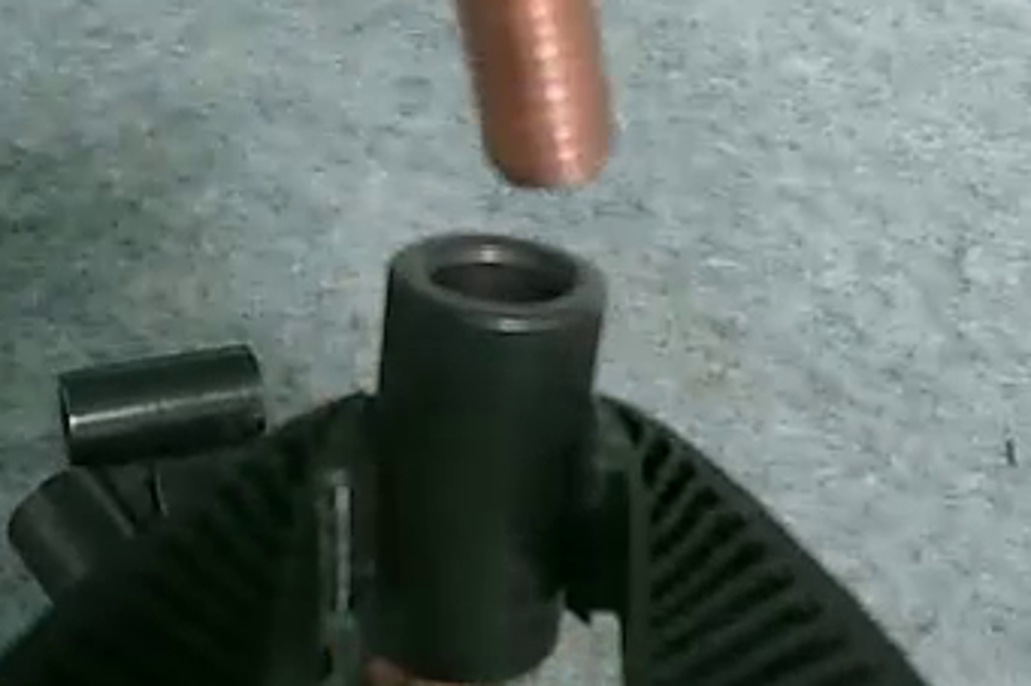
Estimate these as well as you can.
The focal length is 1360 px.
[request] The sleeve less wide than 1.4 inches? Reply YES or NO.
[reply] YES
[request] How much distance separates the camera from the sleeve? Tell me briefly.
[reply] 4.5 inches from the camera.
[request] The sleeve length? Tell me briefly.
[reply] 1.6 inches or so.
